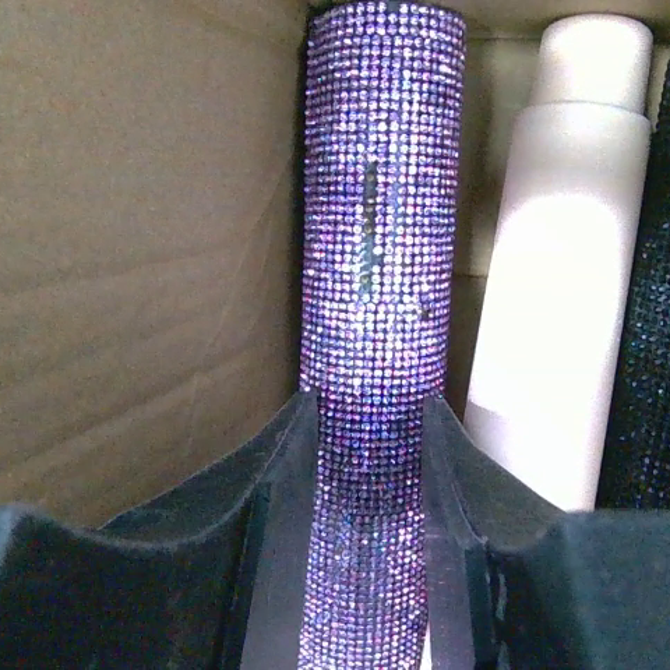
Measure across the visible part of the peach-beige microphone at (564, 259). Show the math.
Physical size: about 3.1 cm
Edges: (493, 248), (629, 269)
Size in pixels = sqrt((629 - 493)^2 + (269 - 248)^2) = 138 px
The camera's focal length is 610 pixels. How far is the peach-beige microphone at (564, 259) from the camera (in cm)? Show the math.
Depth = focal length * physical size / size in pixels = 610 * 3.1 / 138 = 13.7 cm
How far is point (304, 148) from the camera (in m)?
0.150
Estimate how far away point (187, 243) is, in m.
0.114
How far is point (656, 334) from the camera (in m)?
0.135
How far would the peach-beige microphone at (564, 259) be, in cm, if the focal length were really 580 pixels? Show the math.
Depth = focal length * physical size / size in pixels = 580 * 3.1 / 138 = 13.0 cm
